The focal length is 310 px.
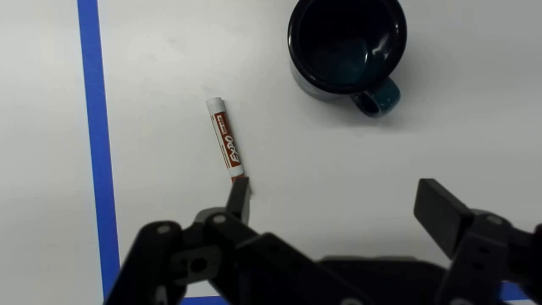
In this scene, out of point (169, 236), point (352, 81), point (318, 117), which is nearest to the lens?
point (169, 236)

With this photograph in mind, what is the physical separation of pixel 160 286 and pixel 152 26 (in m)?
0.358

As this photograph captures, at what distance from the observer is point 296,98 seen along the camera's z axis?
0.371m

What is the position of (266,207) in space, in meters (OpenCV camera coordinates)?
(-0.007, 0.067, 0.383)

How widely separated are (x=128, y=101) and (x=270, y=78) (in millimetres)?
173

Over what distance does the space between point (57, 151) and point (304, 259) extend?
1.318 feet

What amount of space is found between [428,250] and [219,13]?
384mm

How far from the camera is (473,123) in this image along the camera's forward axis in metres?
0.370

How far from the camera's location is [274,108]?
373mm

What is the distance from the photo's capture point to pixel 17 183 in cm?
38.6

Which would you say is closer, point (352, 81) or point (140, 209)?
point (352, 81)

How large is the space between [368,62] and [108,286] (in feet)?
1.367

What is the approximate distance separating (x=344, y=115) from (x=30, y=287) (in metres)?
0.451

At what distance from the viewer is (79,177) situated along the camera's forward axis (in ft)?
1.259

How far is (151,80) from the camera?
1.222 ft

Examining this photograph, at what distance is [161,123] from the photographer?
37.6 centimetres

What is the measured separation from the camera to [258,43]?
367mm

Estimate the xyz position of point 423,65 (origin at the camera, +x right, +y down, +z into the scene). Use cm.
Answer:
(17.7, -10.4, 36.5)

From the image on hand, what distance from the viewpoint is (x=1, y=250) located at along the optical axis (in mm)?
394

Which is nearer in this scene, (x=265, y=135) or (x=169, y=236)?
(x=169, y=236)

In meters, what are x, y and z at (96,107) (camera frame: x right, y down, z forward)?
(-0.213, -0.056, 0.376)

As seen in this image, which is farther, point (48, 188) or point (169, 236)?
point (48, 188)

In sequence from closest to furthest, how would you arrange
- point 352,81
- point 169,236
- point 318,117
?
1. point 169,236
2. point 352,81
3. point 318,117
